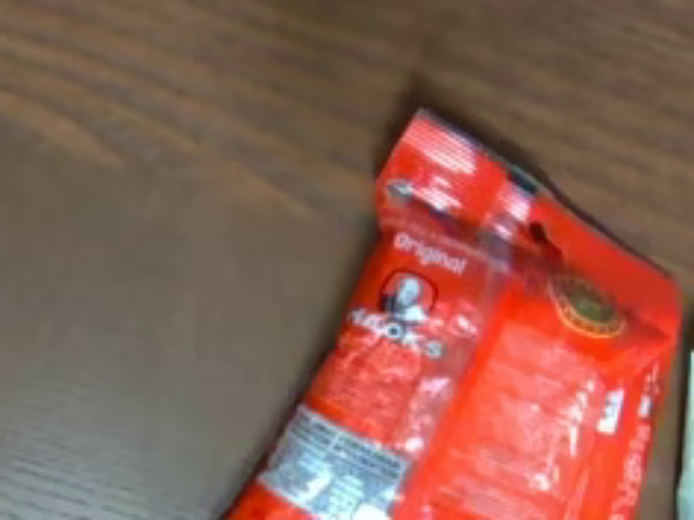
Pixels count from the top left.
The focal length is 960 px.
1. I'd like the distance from the camera to the spot at 551,356. (in inches) Leave out the unit.
12.5
2. Depth estimate for the spot at 398,133, please. (in inches) Leave out the unit.
13.9
3. how far away is the spot at 142,124 from the camera in this shot
(in inches) Leave out the unit.
13.4
4. Now find how far the spot at 4,63 is from the spot at 466,295. (in inches) Leave out the unit.
7.2
5. Give me the direct distance from the spot at 398,133 to the spot at 57,380. (in inches) Leave out the unit.
6.0
6. What's the distance to the spot at 242,22 from the camera position, in inches? Leave out the unit.
13.7
